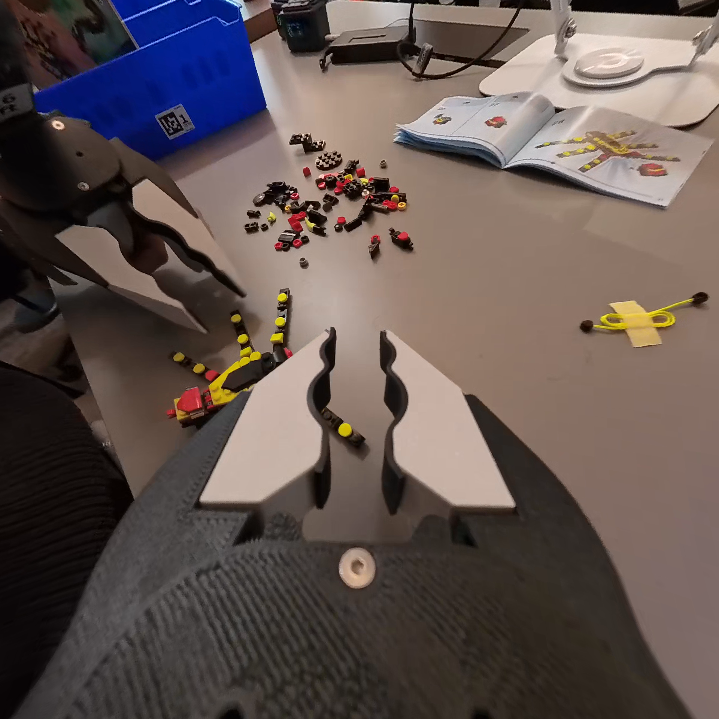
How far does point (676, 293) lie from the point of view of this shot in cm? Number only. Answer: 19.7
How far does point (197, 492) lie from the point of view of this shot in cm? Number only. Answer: 6.5
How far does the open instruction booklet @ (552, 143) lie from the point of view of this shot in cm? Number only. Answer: 27.7
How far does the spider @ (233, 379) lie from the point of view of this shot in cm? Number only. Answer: 20.2
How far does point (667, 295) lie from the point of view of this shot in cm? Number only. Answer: 19.7
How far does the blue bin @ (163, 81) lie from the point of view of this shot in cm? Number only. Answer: 38.2
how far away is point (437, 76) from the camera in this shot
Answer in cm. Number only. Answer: 40.2
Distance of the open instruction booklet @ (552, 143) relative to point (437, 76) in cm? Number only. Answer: 23.1
